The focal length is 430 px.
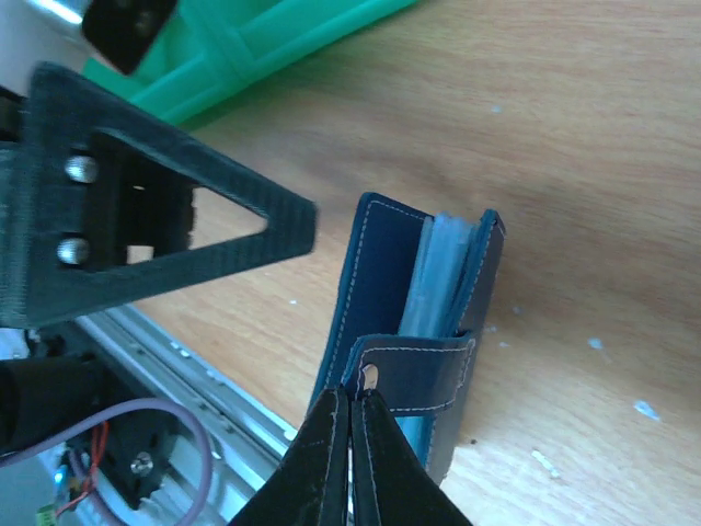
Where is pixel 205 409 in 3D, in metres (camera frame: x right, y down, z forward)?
(-0.100, 0.105, 0.302)

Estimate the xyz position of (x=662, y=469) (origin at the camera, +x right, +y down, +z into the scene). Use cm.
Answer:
(12.0, 8.0, 16.2)

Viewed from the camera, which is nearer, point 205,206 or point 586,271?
point 586,271

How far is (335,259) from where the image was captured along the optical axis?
24.8cm

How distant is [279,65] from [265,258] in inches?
6.71

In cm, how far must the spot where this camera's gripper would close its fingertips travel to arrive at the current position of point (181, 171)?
7.6

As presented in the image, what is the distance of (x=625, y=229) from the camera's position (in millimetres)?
178

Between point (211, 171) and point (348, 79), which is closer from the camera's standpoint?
point (211, 171)

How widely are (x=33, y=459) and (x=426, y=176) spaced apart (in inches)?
16.51

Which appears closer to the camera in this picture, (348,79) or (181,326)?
(348,79)

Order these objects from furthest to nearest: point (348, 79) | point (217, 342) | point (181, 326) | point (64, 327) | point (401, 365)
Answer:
point (64, 327), point (181, 326), point (217, 342), point (348, 79), point (401, 365)

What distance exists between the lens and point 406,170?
0.23 meters

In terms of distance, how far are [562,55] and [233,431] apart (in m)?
0.29

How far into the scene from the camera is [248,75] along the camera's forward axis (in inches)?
10.03

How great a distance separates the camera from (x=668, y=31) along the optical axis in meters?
0.18

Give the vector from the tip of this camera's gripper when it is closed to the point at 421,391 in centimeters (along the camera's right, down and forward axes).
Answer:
(1.9, 0.1, 1.8)

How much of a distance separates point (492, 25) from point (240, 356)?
0.24 meters

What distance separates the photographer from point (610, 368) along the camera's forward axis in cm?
17.4

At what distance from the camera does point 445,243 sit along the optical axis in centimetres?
14.9

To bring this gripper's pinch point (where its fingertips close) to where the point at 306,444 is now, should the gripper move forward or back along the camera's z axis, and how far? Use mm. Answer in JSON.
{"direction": "back", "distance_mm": 28}

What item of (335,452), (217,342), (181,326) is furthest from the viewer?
(181,326)

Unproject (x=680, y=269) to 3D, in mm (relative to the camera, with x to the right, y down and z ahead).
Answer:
(130, 4, 167)

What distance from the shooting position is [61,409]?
295mm

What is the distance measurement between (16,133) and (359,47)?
0.639 feet

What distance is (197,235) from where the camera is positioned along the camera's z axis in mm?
309

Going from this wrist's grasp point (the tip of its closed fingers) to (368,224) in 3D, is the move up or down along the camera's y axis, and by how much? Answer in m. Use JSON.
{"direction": "up", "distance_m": 0.047}

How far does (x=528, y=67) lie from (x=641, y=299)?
0.12 m
